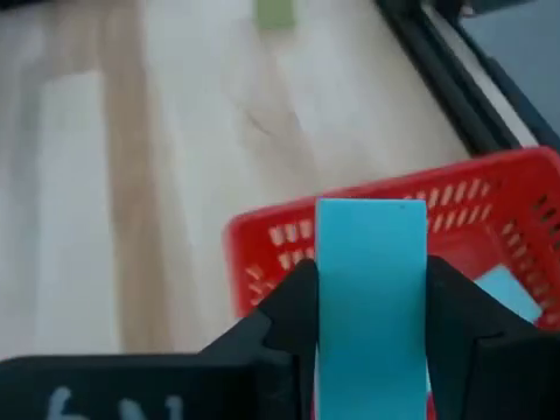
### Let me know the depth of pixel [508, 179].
~0.164 metres.

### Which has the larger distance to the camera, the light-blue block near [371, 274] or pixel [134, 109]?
Pixel [134, 109].

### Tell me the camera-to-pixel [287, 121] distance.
~0.243 metres.

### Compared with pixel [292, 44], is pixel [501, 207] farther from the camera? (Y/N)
N.

